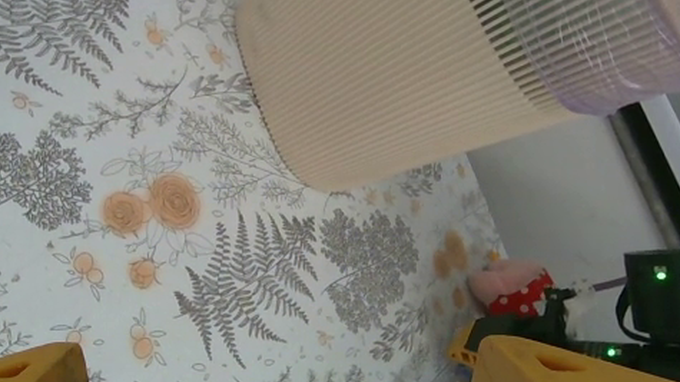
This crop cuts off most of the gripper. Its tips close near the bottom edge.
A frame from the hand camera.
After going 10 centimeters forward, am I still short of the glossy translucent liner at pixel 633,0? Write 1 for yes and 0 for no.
1
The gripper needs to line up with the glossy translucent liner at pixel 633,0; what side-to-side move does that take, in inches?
7.0 inches right.
